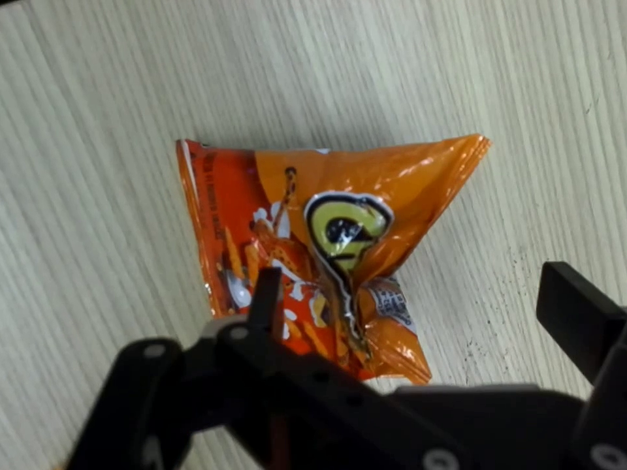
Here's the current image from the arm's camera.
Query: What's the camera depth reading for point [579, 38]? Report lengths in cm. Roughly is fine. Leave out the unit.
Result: 21
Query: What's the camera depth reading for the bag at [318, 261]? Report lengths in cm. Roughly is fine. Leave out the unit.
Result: 17
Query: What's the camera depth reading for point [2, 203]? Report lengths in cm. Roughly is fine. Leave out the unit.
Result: 20
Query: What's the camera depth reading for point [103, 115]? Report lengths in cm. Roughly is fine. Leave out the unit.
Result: 20
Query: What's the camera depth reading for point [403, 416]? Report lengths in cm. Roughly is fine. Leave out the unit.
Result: 8
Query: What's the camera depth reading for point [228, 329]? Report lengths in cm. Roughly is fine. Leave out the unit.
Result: 12
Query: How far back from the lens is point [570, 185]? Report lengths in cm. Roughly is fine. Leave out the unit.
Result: 23
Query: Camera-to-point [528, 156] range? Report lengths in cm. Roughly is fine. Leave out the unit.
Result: 22
